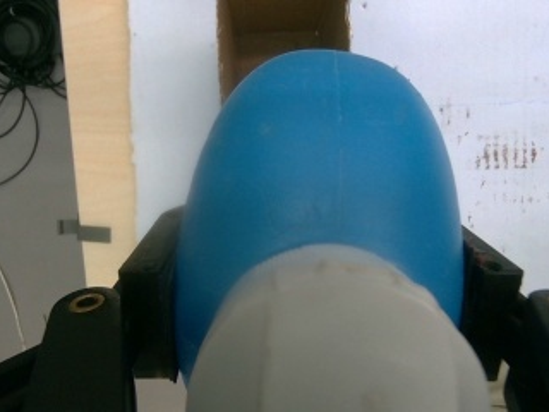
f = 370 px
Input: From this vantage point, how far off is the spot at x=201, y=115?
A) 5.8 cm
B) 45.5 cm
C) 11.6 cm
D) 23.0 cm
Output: B)
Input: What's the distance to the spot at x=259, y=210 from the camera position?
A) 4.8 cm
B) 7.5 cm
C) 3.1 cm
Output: B)
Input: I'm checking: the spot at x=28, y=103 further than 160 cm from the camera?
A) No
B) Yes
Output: A)
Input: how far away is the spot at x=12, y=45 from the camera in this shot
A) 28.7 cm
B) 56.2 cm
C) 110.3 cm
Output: C)
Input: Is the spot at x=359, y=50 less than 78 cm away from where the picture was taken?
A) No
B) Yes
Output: B)
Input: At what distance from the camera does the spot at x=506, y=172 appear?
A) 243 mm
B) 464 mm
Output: B)
